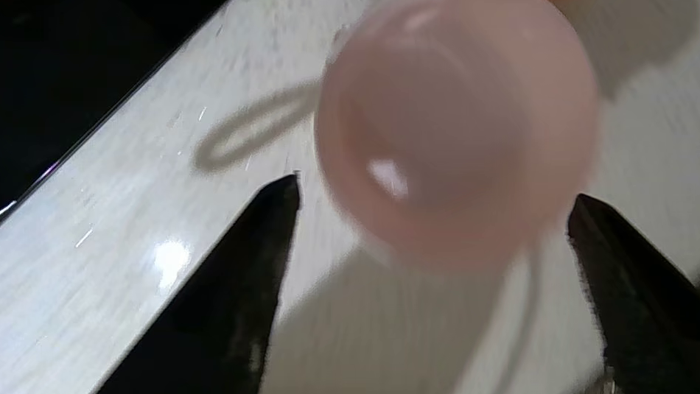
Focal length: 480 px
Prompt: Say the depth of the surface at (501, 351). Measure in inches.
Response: Around 11.5 in

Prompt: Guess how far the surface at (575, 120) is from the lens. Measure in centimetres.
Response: Around 24.5 cm

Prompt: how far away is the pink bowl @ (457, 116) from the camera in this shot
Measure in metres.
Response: Around 0.252 m

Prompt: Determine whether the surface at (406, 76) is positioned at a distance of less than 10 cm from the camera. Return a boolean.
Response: False

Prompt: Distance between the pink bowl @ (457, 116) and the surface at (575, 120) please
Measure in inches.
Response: Around 2.5 in

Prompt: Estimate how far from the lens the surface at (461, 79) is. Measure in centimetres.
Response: Around 24.9 cm

